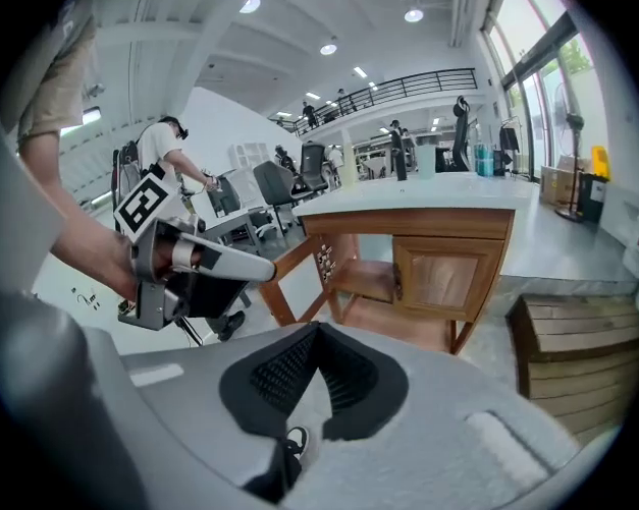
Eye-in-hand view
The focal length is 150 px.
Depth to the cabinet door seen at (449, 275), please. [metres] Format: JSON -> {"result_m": 0.3}
